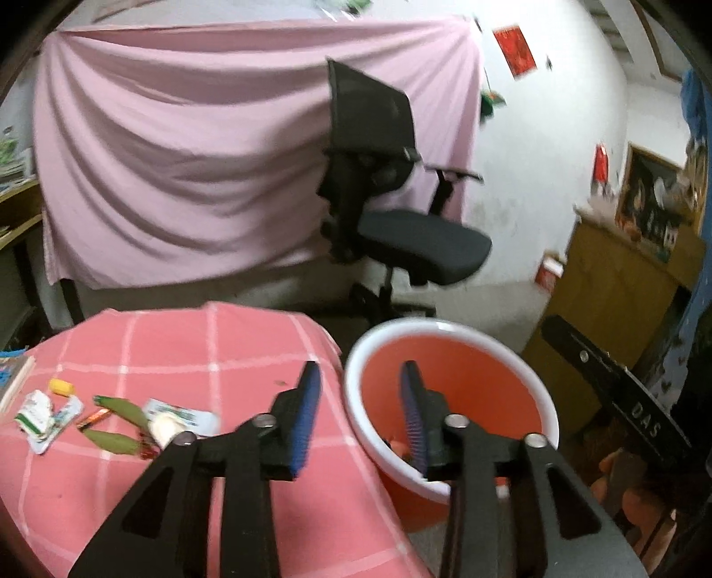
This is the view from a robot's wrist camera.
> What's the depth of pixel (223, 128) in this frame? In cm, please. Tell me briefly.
It's 67.1 cm away.
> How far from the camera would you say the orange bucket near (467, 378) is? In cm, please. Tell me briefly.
It's 39.0 cm away.
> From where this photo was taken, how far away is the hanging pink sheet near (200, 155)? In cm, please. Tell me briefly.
Roughly 66.8 cm.
